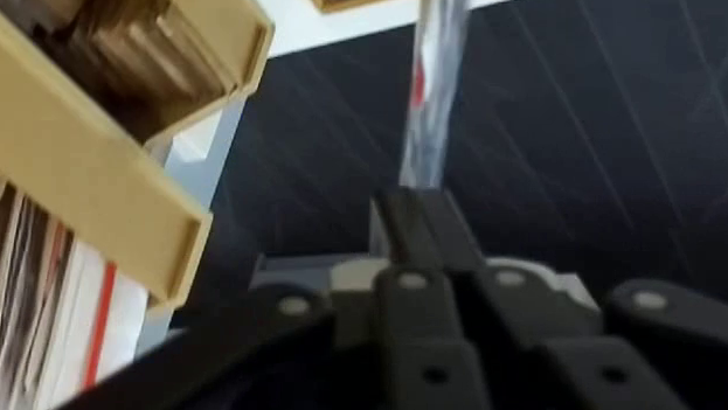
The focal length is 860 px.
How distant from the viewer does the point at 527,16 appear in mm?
1923

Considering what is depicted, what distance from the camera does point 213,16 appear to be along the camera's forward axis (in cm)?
43.7

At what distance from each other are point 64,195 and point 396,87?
75.59 inches

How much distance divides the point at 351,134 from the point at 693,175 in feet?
2.942

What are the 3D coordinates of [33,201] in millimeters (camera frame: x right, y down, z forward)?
(-136, -1, 340)

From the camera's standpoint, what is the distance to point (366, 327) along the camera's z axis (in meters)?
0.127

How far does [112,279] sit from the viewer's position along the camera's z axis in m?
0.366

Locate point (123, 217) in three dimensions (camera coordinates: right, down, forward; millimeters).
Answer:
(-106, 6, 369)

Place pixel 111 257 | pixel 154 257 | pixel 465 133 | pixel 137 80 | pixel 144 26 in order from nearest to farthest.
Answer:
1. pixel 111 257
2. pixel 154 257
3. pixel 144 26
4. pixel 137 80
5. pixel 465 133

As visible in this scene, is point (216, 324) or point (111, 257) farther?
point (111, 257)

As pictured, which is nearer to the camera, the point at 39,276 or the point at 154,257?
the point at 39,276

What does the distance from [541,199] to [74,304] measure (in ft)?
7.526

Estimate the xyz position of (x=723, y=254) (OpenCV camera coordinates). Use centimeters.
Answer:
(102.2, 13.4, 262.9)

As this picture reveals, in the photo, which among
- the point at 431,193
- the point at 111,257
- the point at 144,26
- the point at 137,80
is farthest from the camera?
the point at 137,80

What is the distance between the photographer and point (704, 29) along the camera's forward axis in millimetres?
1874

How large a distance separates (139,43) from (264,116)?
2.055m

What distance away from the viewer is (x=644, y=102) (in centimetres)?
210.6

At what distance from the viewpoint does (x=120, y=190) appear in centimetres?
36.8

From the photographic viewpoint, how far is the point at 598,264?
9.254 ft

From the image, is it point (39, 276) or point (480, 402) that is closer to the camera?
point (480, 402)

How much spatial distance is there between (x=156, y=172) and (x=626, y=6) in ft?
5.406

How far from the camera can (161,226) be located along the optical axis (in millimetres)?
391

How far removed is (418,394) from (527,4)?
1.887 m
